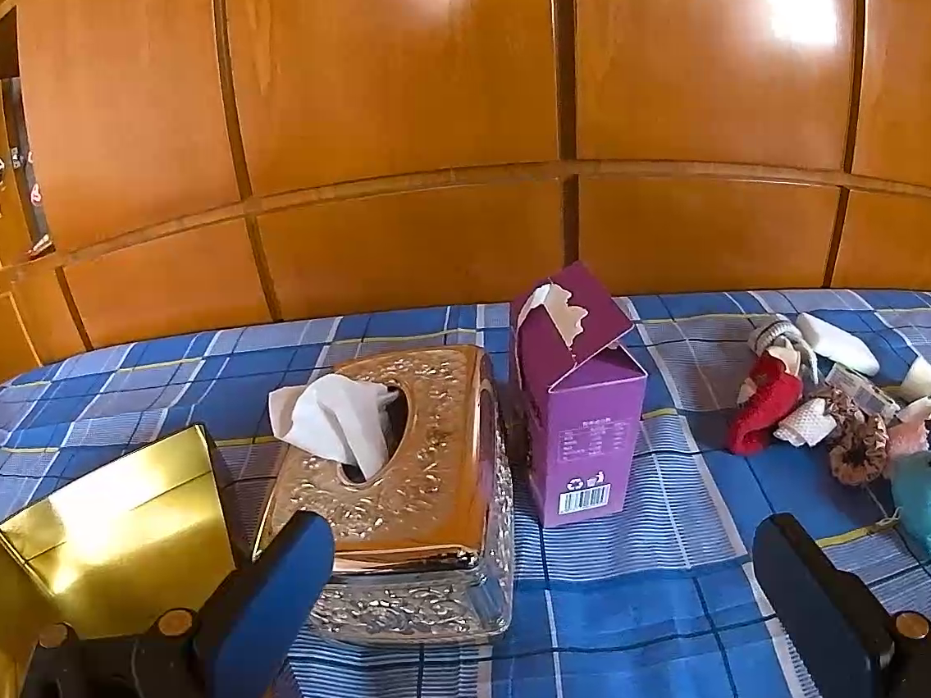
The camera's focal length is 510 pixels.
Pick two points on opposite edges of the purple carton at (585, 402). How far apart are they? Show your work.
Actual span ≈ 16.9 cm
Edge pixels: (566, 267), (601, 517)
Apparent span = √((601 - 566)² + (517 - 267)²) = 252 px
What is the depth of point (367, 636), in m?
0.231
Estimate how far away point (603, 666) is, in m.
0.241
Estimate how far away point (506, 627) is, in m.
0.239
